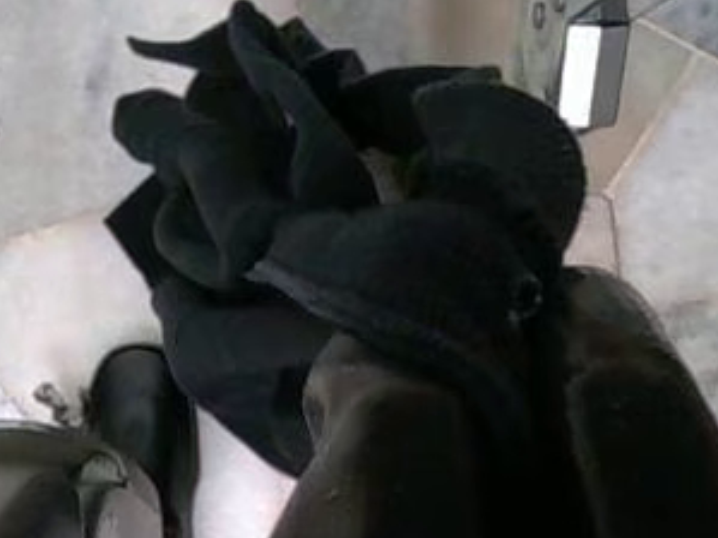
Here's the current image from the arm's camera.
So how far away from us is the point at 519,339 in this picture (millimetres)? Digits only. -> 80
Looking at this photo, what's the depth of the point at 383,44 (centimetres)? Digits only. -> 66.3
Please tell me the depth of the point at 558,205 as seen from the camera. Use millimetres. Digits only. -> 97
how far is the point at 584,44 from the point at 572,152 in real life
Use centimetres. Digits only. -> 19.4
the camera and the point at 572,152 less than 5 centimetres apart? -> nope
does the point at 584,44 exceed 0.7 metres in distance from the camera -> nope
